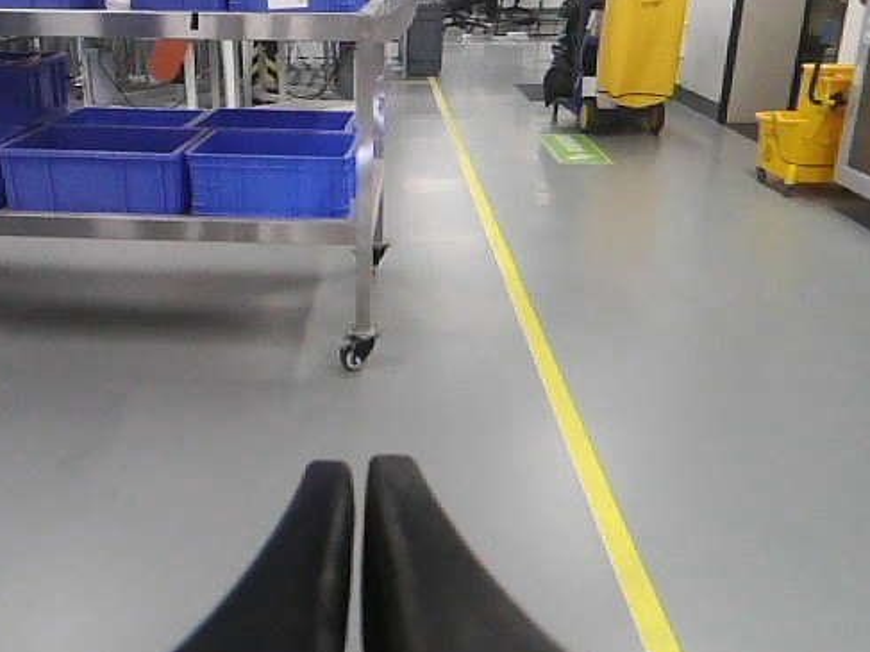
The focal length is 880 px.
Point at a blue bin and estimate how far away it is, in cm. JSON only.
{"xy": [250, 174], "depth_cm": 208.6}
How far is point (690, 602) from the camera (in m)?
1.517
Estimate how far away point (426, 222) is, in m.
3.419
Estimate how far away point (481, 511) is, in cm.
173.0
